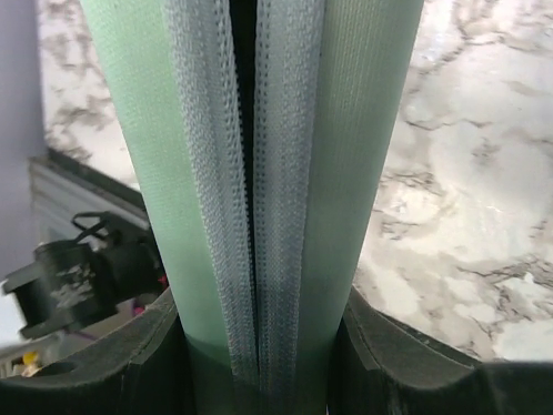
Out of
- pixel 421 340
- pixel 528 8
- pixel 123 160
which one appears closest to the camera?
pixel 528 8

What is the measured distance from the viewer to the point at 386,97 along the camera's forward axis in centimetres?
6.2

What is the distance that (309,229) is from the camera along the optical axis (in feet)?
0.229

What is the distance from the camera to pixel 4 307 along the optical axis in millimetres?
403

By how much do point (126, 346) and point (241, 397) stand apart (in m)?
0.027

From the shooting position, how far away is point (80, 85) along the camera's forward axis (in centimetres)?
53.9

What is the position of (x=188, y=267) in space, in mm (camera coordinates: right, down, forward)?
(-15, 10, 74)

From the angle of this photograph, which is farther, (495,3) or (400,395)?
(495,3)

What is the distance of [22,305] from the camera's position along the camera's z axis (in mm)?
402

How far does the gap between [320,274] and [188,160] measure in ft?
0.098

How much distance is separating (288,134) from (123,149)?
19.21 inches

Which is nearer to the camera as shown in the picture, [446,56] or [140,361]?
[140,361]

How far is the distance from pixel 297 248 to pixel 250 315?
17 millimetres

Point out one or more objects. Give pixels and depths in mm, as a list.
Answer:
- case (371, 128): 63 mm

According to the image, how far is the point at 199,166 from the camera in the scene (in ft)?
0.206

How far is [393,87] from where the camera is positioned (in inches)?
2.44

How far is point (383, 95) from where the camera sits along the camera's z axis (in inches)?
2.42

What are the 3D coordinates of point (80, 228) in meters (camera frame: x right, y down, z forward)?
(-0.243, 0.026, 0.542)
